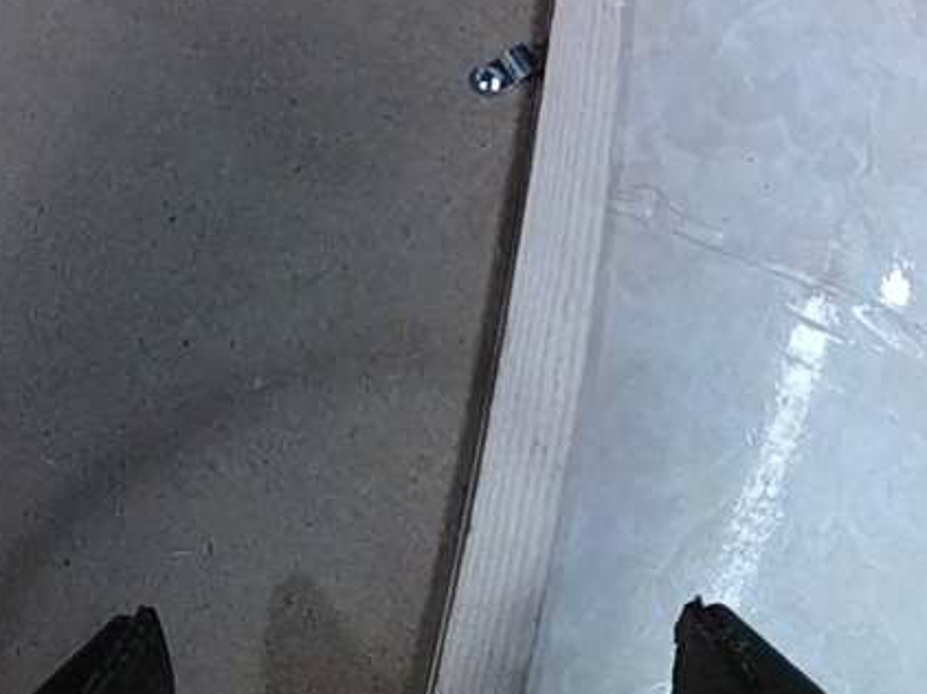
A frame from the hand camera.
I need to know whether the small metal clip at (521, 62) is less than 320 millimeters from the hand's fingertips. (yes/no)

Yes.

